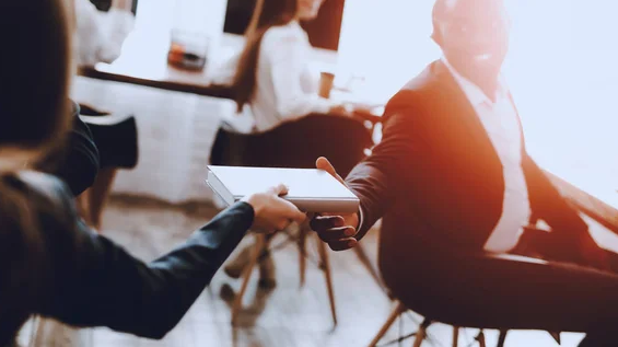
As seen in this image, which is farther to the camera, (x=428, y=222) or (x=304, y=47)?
(x=304, y=47)

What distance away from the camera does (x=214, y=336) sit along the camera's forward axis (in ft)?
7.88

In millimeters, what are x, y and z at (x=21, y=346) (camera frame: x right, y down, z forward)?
(-885, 532, 2132)

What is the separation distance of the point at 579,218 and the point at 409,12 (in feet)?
6.81

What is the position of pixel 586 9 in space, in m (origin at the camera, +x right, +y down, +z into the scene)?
(1.38, -0.82, 3.47)

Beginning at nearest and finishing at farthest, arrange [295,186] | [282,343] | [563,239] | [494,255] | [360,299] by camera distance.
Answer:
[295,186], [494,255], [563,239], [282,343], [360,299]

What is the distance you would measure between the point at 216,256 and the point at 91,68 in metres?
1.84

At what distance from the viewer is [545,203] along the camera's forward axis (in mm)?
1953

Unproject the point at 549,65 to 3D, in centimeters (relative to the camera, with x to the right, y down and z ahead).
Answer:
(122, -55, 353)

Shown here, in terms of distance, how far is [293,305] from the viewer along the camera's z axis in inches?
108

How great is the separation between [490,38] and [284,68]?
103 centimetres

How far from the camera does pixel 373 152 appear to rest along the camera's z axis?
5.50 feet

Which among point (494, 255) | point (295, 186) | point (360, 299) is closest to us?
point (295, 186)

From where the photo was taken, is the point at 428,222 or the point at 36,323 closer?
the point at 428,222

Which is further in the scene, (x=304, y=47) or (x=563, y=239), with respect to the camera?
(x=304, y=47)

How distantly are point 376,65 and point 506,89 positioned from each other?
180 cm

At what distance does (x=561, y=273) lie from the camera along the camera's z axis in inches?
66.3

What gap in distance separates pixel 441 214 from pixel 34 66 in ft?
4.03

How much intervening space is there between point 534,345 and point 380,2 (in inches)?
75.6

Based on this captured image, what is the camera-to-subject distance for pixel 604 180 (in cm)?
225

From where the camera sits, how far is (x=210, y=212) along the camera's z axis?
359 cm

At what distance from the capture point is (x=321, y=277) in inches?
121

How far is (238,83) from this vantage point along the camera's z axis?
2.82 meters
